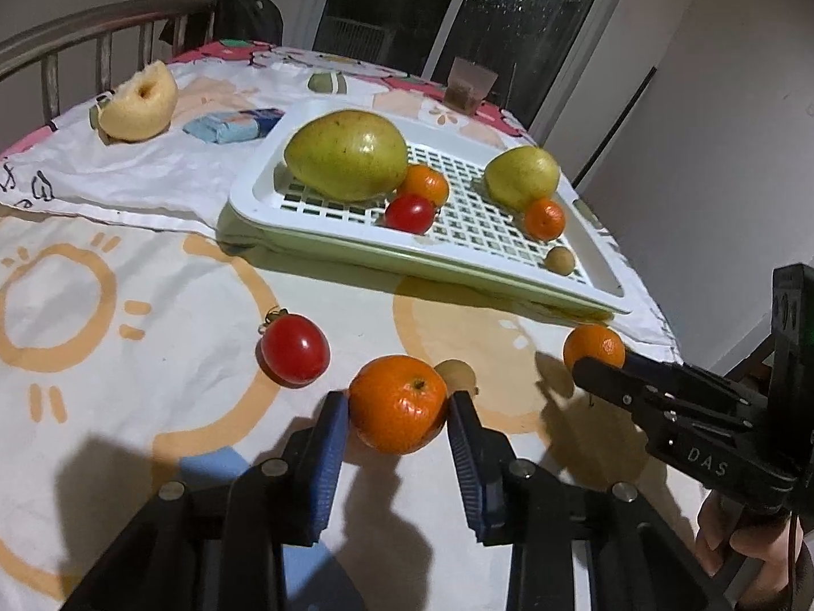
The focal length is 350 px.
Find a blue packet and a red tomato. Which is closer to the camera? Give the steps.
Blue packet: pixel (225, 126), depth: about 26.1 cm
Red tomato: pixel (409, 211), depth: about 21.8 cm
Compare the depths: 21.8 < 26.1
Answer: red tomato
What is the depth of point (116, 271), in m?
0.155
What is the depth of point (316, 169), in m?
0.208
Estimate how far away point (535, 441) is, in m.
0.174
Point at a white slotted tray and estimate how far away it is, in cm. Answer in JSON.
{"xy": [273, 196], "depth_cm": 22.3}
